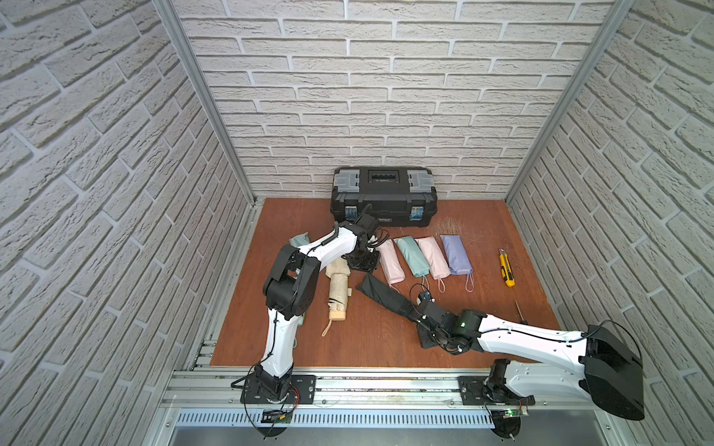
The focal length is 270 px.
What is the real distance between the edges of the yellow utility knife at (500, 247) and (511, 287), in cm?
15.8
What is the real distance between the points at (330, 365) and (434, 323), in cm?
36.4
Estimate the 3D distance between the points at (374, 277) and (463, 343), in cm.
40.6
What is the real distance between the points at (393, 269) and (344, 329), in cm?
25.9
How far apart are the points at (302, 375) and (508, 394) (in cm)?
61.3
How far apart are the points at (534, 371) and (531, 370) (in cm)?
0.7
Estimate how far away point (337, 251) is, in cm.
64.5
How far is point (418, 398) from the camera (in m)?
0.747
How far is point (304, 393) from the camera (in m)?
0.746
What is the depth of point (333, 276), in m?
0.953
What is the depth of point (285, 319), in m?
0.567
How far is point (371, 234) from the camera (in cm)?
84.5
